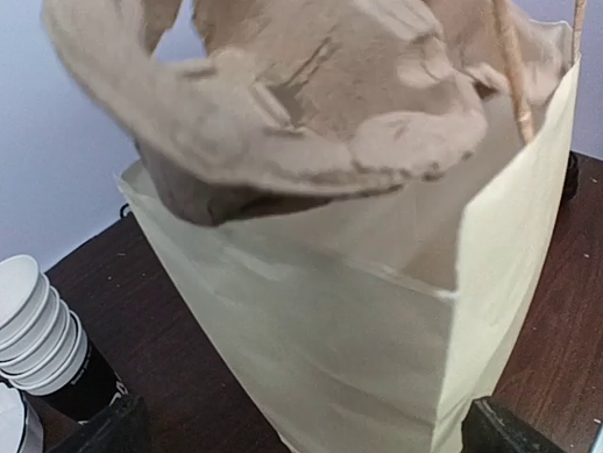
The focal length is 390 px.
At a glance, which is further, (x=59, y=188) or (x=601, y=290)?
(x=59, y=188)

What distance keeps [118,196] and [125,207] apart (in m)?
0.026

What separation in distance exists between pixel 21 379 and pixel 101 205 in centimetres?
44.2

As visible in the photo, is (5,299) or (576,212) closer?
(5,299)

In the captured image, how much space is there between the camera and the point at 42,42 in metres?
0.470

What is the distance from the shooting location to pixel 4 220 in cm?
51.4

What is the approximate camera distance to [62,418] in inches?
13.34

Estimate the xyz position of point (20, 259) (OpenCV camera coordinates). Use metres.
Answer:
(-0.236, 0.028, 0.270)

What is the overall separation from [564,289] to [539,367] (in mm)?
101

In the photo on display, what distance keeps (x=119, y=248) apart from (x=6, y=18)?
40.8 centimetres

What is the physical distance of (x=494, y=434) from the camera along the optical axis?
7.5 centimetres

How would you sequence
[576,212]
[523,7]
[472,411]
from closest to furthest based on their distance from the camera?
[472,411]
[576,212]
[523,7]

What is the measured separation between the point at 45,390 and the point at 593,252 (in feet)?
1.852

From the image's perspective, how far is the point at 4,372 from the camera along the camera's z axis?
0.238 metres

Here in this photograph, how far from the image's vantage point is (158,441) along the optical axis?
0.309 m

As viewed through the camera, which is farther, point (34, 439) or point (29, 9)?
point (29, 9)

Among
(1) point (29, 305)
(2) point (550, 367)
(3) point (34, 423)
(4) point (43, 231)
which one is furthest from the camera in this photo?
(4) point (43, 231)

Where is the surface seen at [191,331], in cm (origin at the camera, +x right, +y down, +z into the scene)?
(-12.1, 11.5, 41.0)

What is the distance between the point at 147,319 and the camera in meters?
0.435

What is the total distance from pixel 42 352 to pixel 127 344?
169mm

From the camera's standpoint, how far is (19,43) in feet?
1.455

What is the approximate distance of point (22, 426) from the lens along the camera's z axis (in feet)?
0.949

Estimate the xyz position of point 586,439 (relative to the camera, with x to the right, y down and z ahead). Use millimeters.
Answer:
(227, 171, 224)
